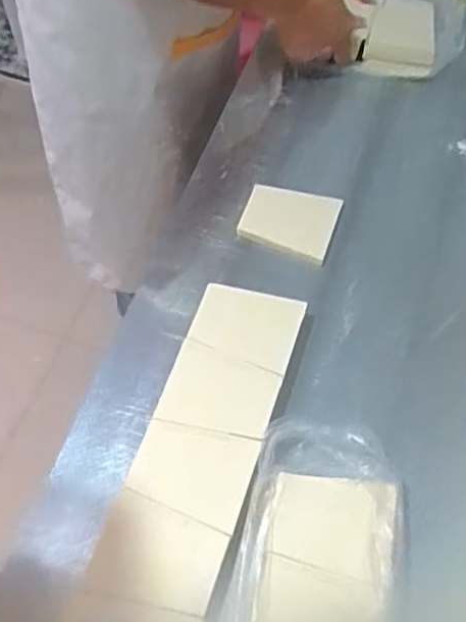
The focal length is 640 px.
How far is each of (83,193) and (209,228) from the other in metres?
0.38

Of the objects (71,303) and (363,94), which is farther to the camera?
(71,303)

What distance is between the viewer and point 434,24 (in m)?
0.86

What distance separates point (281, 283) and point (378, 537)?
0.28 meters

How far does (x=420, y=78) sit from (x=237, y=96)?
237 millimetres

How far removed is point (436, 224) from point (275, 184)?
7.39 inches

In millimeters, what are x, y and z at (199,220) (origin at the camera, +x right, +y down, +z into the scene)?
(-39, -103, 736)

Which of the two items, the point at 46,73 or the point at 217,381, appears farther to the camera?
the point at 46,73

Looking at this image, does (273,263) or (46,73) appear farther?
(46,73)

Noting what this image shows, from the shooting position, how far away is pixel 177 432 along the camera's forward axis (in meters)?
0.56

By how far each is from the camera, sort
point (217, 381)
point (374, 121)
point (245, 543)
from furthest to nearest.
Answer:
point (374, 121)
point (217, 381)
point (245, 543)

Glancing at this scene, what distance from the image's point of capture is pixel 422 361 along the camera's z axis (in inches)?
25.41

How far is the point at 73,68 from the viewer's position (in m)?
0.82

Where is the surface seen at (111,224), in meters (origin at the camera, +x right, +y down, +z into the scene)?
(-0.204, -0.144, 1.069)

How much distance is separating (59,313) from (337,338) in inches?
42.45

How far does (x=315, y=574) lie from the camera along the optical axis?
501 millimetres

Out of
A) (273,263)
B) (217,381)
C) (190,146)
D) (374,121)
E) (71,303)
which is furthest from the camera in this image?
(71,303)

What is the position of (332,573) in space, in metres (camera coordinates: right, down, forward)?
(0.079, 0.208, 0.499)

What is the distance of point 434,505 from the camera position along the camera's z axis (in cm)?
57.2

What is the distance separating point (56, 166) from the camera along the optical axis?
0.98m

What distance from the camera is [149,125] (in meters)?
0.90

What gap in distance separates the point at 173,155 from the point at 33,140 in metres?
0.94

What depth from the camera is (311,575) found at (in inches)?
19.72
